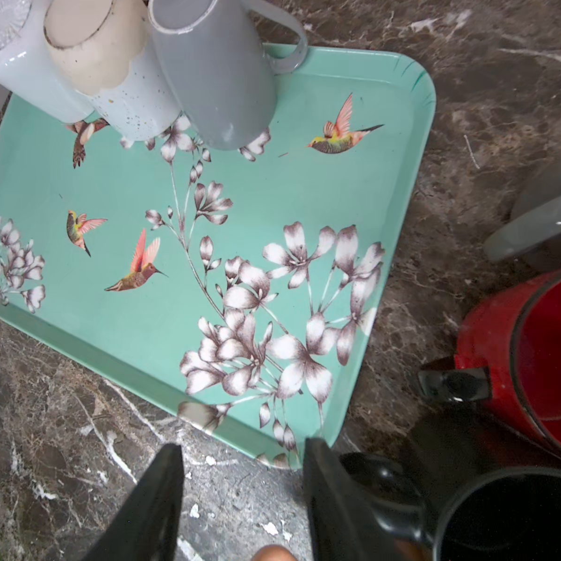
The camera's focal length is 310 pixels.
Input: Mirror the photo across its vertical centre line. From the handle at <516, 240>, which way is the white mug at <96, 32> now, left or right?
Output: right
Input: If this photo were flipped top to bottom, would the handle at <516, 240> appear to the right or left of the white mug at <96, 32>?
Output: right
